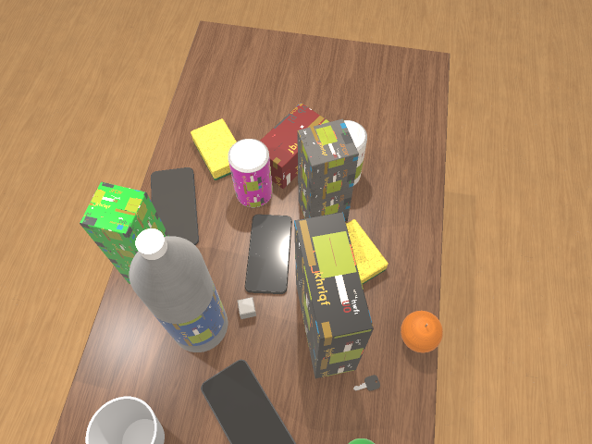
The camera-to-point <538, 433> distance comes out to 1427 mm.
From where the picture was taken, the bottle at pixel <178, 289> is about 612 mm away.
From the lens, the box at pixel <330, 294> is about 624 mm away.
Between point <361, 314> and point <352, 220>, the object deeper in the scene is point <352, 220>.
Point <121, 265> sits 801 mm from the camera.
